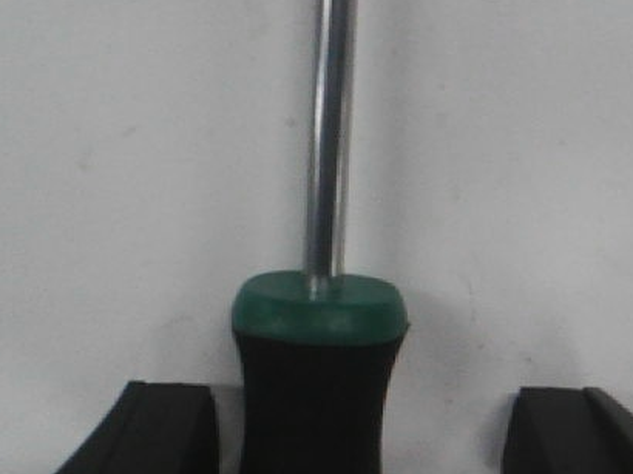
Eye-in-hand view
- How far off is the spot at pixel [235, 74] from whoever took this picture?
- 4.5 inches
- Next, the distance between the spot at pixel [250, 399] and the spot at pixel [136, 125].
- 1.8 inches
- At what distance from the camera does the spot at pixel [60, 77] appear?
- 4.6 inches
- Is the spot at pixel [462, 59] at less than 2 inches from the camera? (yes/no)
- No
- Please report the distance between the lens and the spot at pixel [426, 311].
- 4.7 inches
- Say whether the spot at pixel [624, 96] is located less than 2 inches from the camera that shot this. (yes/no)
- No
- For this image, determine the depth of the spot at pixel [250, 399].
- 4.3 inches
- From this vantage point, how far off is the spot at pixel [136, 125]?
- 4.6 inches
